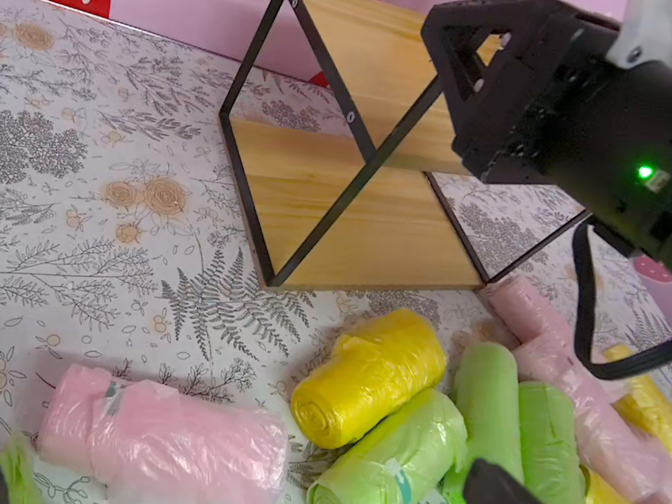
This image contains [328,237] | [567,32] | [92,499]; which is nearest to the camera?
[567,32]

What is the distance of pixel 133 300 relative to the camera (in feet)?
1.201

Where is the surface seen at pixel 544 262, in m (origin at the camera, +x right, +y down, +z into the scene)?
(0.256, 0.009, 0.692)

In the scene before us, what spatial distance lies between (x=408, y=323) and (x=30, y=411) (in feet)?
0.970

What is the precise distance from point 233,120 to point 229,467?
1.098 feet

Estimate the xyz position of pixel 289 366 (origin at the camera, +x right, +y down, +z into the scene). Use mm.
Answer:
(-42, 86, 413)

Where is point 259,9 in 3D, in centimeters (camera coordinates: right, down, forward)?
(-9.7, -28.4, 58.6)

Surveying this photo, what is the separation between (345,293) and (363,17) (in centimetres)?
23.5

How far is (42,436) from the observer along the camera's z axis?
266 mm

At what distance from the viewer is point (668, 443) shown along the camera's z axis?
54.7 centimetres

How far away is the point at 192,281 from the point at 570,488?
32.9cm

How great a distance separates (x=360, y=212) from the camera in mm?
546

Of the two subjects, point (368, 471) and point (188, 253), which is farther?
point (188, 253)

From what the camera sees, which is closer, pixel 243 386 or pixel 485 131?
pixel 485 131

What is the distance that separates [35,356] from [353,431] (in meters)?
0.225

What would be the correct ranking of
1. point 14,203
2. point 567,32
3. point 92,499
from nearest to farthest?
1. point 567,32
2. point 92,499
3. point 14,203

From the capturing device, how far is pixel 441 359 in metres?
0.447

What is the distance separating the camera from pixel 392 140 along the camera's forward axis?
320 mm

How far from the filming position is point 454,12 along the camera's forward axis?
0.805ft

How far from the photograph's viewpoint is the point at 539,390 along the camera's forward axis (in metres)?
0.501

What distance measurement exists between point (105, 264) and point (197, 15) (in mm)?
347

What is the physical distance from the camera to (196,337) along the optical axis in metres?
0.380

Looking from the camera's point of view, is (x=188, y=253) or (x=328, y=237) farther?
(x=328, y=237)
